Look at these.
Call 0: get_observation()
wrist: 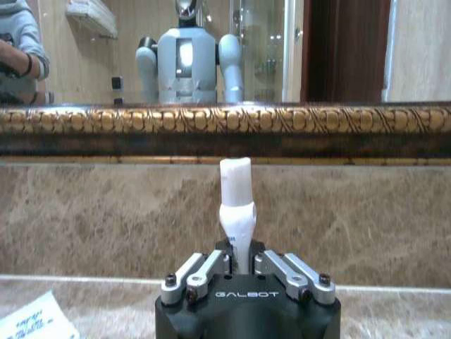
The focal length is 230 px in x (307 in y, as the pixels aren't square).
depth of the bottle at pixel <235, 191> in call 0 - 20.1cm.
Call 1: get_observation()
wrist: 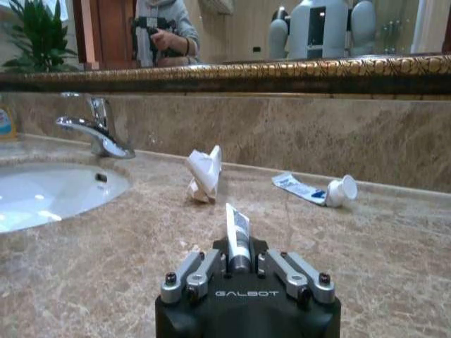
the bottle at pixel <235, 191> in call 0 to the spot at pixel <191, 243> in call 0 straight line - 13.2cm.
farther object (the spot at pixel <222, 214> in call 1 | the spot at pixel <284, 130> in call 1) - The spot at pixel <284, 130> in call 1.
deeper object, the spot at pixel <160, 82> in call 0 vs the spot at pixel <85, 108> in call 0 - The spot at pixel <160, 82> in call 0.
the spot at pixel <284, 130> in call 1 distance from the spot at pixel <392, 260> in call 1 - 30.1cm.
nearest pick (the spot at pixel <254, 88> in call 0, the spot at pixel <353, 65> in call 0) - The spot at pixel <353, 65> in call 0.
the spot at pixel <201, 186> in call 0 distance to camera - 29.7cm.
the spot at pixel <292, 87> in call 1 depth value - 48.1cm.
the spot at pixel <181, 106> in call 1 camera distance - 60.4cm.
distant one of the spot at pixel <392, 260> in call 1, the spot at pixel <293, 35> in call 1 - The spot at pixel <293, 35> in call 1.
